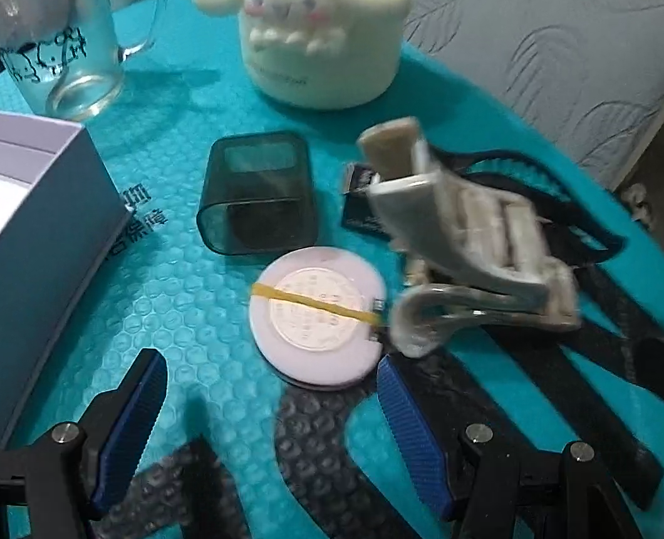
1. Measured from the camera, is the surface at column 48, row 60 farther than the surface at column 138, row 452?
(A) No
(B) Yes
B
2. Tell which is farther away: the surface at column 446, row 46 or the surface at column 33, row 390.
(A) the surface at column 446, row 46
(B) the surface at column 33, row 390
A
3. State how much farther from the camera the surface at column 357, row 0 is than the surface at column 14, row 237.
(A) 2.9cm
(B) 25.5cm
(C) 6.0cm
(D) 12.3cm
A
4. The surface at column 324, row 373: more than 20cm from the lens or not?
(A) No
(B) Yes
A
